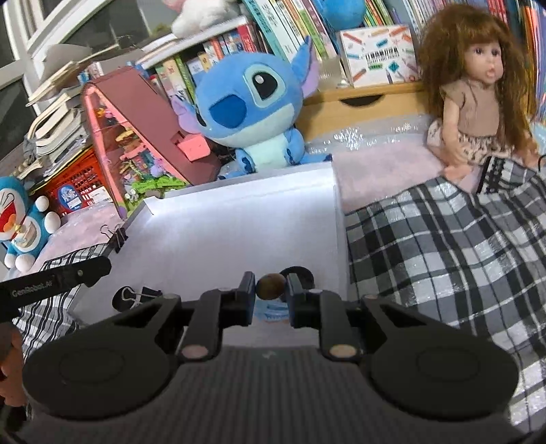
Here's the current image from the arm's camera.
In three-dimensional space, how far apart are the binder clip at pixel (136, 295) and the point at (130, 297)? Answer: 0.7 cm
what is the distance from camera to the point at (108, 114) minus the distance to the binder clip at pixel (136, 295) Answer: 5.8 cm
Give the depth of the point at (432, 261) relative to the camera. Answer: 17.4 cm
